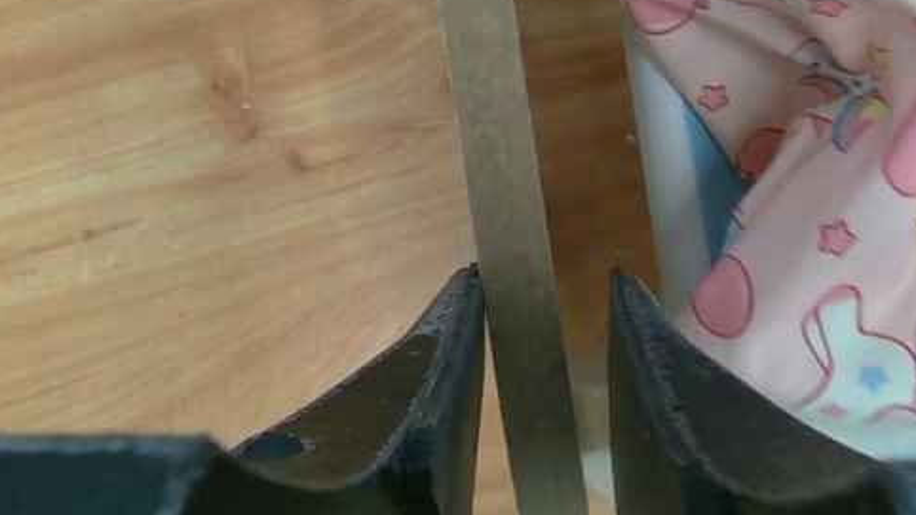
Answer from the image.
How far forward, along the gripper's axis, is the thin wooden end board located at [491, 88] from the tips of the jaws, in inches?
0.7 inches
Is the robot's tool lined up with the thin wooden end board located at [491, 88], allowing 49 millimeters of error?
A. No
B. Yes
B
